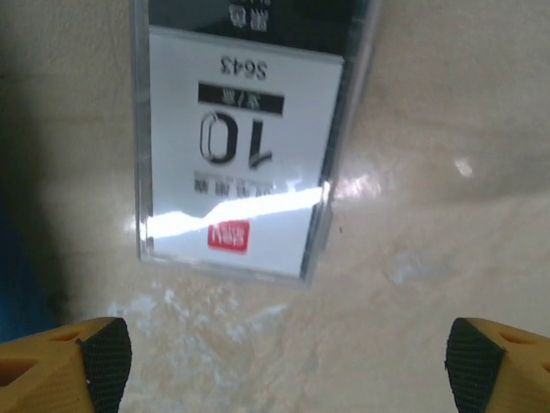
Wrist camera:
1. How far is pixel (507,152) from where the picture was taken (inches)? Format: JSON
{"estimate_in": 4.2}
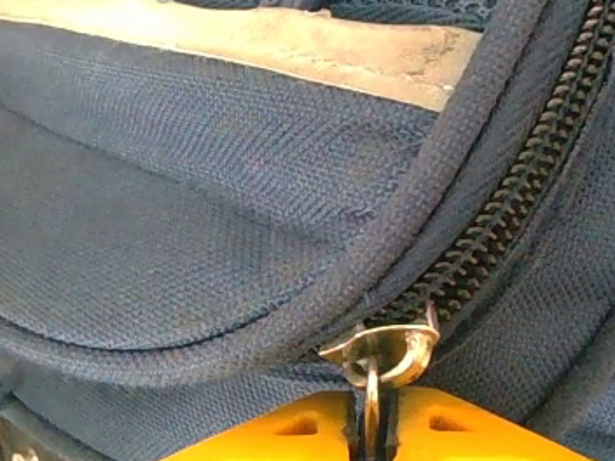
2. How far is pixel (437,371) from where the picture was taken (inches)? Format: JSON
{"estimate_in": 3.7}
